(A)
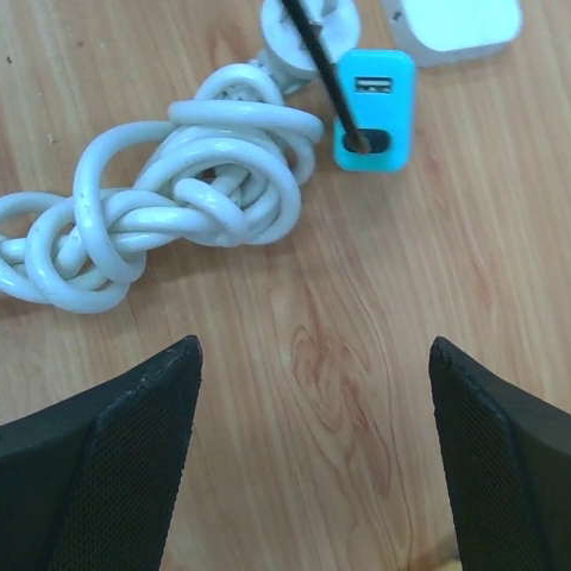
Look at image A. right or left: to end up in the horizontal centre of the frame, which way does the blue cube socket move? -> left
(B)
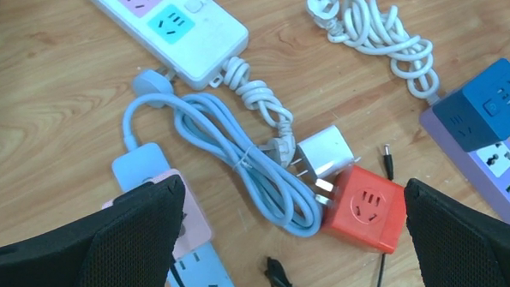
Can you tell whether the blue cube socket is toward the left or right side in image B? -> right
